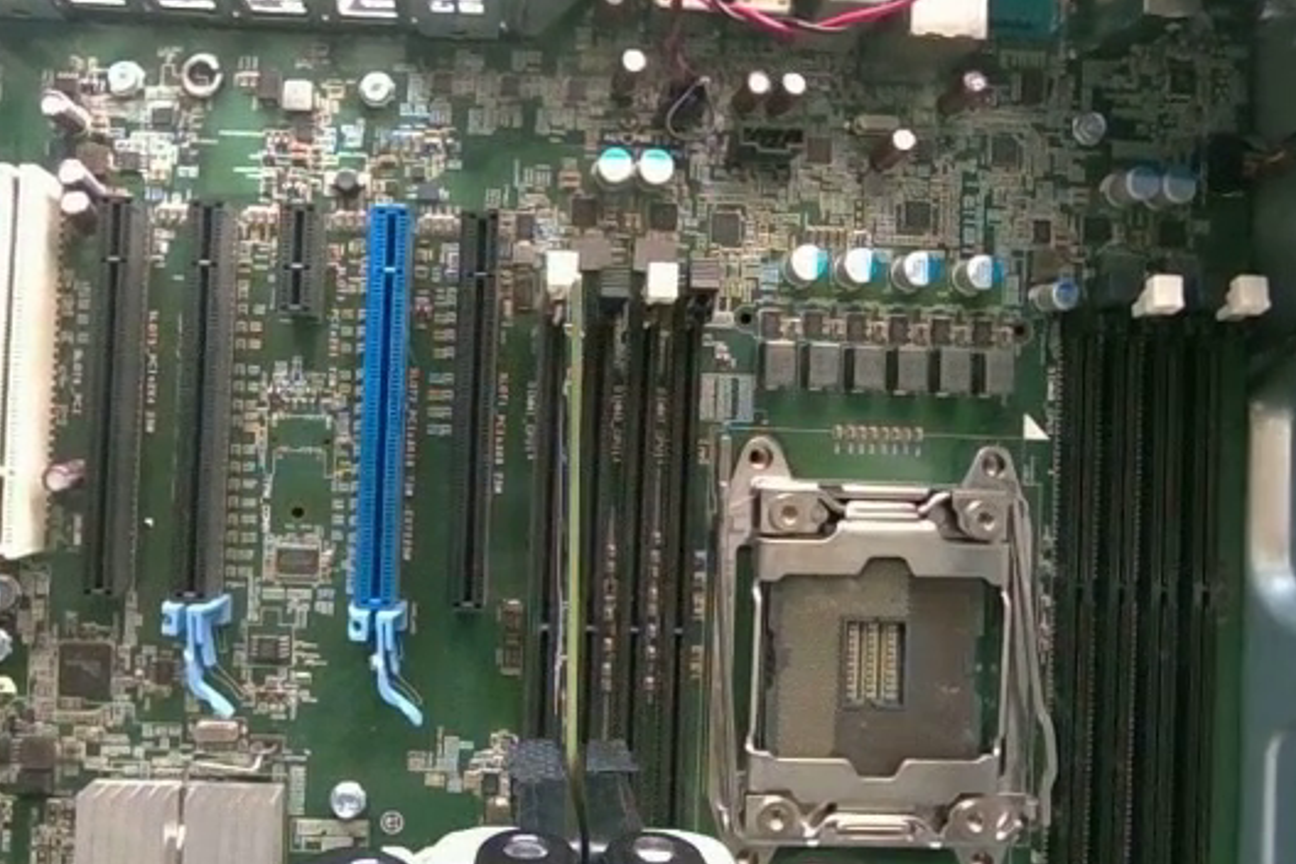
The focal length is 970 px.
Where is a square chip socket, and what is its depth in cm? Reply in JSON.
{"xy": [879, 656], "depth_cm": 22.9}
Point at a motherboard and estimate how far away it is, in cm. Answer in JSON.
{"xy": [389, 406], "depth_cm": 22.0}
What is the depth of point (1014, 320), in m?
0.23
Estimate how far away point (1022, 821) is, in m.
0.23
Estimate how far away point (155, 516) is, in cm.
22.5
